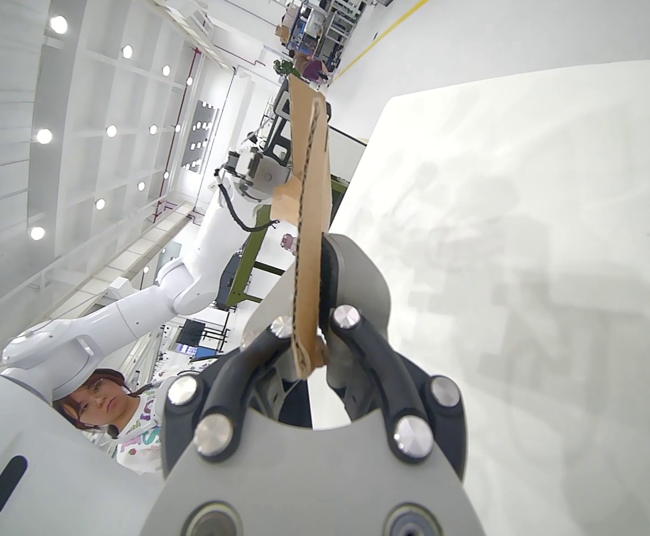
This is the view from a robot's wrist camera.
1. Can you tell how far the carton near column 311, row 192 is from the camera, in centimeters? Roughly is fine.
10 cm
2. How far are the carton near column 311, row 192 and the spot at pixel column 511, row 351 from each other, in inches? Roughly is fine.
8 in
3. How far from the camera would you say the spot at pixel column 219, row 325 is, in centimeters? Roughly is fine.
484 cm
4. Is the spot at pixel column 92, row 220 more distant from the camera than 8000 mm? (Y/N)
N
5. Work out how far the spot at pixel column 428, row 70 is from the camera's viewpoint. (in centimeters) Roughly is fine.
148 cm
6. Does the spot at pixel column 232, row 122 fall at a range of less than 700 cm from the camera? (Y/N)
Y
